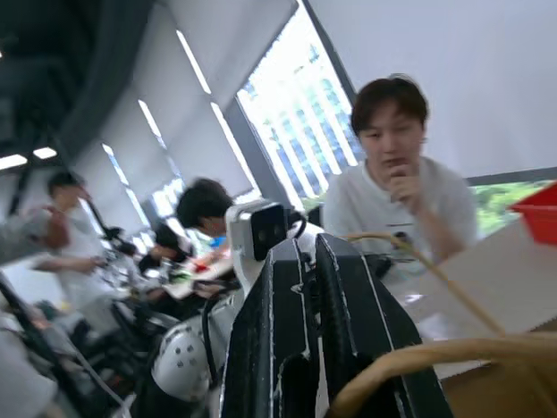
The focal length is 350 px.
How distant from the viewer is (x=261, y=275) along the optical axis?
7.6cm

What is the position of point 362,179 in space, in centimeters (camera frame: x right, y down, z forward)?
(21.2, -7.6, 89.7)

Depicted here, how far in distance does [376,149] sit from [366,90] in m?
0.140

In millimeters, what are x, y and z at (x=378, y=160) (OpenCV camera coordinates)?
(241, -117, 852)

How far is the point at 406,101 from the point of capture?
2.643 feet

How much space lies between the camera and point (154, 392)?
0.315 metres

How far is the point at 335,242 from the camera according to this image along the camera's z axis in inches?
3.42

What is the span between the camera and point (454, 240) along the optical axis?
0.817 meters

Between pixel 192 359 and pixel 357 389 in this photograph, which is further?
pixel 192 359

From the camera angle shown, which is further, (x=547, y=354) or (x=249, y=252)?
(x=249, y=252)

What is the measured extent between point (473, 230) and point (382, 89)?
401mm

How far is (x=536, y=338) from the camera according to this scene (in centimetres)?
6.6

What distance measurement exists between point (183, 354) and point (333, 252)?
28.7 cm

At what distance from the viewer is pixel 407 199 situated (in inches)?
32.20

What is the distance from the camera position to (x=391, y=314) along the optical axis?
0.066 m

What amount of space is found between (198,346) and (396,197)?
623 mm

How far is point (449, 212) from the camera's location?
861 mm

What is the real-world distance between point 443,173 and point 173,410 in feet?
2.634

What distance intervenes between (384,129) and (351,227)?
0.832ft

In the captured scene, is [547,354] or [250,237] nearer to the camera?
[547,354]

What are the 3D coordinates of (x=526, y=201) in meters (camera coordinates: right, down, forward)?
(0.446, -0.014, 0.636)
